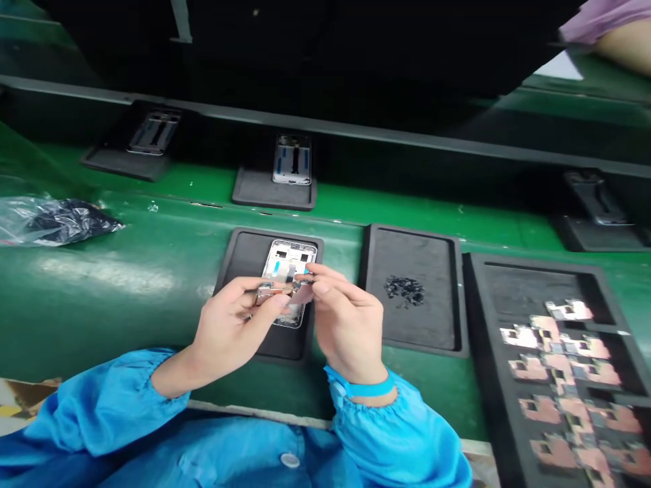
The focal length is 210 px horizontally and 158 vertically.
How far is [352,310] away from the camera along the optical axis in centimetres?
22.7

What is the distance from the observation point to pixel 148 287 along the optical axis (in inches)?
10.74

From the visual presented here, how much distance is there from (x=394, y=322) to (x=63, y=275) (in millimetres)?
542

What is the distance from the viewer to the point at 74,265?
9.42 inches

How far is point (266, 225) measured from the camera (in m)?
0.369

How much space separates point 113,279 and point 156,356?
182 mm

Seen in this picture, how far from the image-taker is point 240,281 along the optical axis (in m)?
0.192

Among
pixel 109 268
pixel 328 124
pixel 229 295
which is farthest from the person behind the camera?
pixel 328 124

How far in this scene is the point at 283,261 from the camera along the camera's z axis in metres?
0.348

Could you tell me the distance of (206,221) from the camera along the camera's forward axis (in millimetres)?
336

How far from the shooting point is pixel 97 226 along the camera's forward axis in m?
0.245

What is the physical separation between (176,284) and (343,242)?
307mm

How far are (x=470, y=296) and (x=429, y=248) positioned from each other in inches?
4.59

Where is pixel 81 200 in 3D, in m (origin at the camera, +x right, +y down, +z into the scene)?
(-0.384, -0.094, 0.234)

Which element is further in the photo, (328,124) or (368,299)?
(328,124)

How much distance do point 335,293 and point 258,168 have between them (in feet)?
1.137

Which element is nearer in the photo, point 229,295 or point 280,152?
point 229,295

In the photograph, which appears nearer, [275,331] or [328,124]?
[275,331]

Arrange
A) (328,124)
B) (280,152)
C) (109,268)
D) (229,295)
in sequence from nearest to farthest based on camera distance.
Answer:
(229,295)
(109,268)
(280,152)
(328,124)

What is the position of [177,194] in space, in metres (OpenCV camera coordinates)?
(-0.271, -0.127, 0.333)

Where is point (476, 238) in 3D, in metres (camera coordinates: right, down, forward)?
(0.280, -0.016, 0.545)

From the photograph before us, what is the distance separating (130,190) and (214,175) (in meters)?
0.165

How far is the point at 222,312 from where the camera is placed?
178 millimetres
